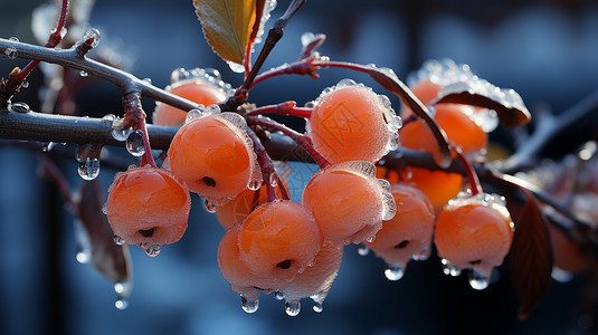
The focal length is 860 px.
1. Say the depth of the brown dried leaf located at (x=531, y=256). Roughly is fine.
The camera is 19 centimetres from the brown dried leaf located at (x=531, y=256).
2. the depth at the frozen crabapple located at (x=405, y=230)? Roughly is fine.
Approximately 17 centimetres.
3. What distance is the fruit stem located at (x=292, y=135) from the camera at? Roughly is fine.
That's 16 centimetres.
4. please estimate depth for the dark red stem located at (x=282, y=109)
Roughly is fine.
The depth is 16 centimetres.
5. How far from the brown dried leaf located at (x=531, y=256) is the frozen crabapple located at (x=405, y=230)? Roughly is fine.
4 centimetres
